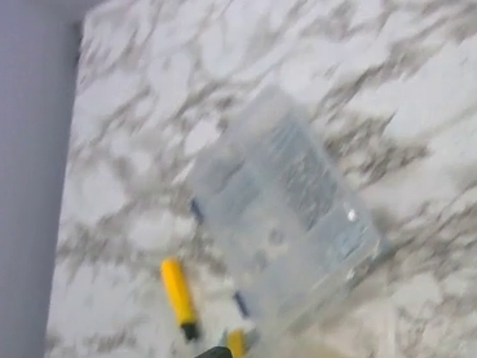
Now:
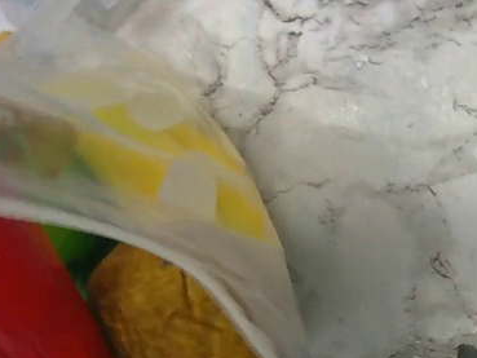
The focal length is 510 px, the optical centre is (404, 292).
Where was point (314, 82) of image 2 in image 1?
[433, 357]
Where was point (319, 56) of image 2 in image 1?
[436, 342]
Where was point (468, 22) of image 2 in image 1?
out of view
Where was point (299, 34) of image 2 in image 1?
[422, 329]
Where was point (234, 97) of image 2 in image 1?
out of view
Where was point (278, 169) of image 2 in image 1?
out of view
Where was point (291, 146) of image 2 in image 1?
out of view
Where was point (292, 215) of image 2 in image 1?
out of view
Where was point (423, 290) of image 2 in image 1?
out of view
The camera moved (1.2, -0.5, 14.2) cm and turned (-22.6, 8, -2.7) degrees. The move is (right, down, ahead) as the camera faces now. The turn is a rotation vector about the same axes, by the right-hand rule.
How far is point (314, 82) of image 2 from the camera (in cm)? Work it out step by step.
Match in image 1: (433, 357)
Lens distortion: small
With the camera's turn undone = (433, 357) rotated by (22.6, -8, 2.7) degrees = (362, 151)
Disparity in y = 151 - 82 = 69 px
Pixels from centre = 151 - 292 = -141 px
Depth = (focal length * move down - pixels from centre * move ahead) / disparity = (510 * (-0.5) - (-141) * 14.2) / 69 = (-255 - (-2002.2)) / 69 = 1747.2 / 69 = 25.3 cm
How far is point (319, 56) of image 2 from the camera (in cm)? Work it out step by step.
Match in image 1: (436, 342)
Lens distortion: small
With the camera's turn undone = (436, 342) rotated by (22.6, -8, 2.7) degrees = (366, 136)
Disparity in y = 136 - 56 = 80 px
Pixels from centre = 136 - 292 = -156 px
Depth = (focal length * move down - pixels from centre * move ahead) / disparity = (510 * (-0.5) - (-156) * 14.2) / 80 = (-255 - (-2215.2)) / 80 = 1960.2 / 80 = 24.5 cm
